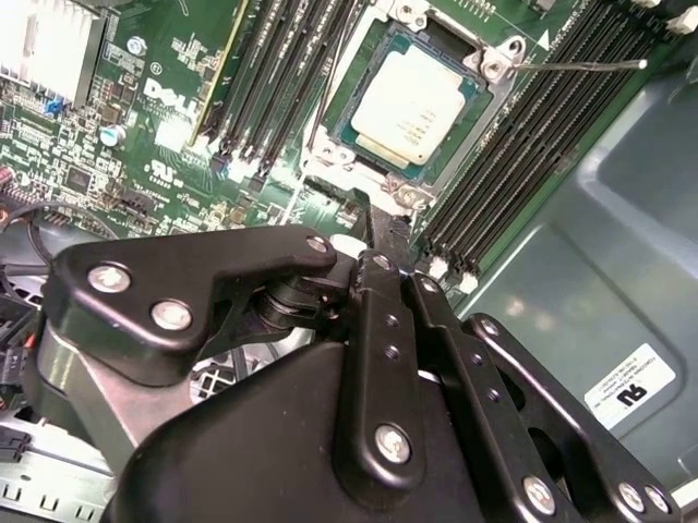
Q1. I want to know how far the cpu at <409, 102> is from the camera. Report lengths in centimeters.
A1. 19.6

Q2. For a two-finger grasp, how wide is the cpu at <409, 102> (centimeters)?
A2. 4.2

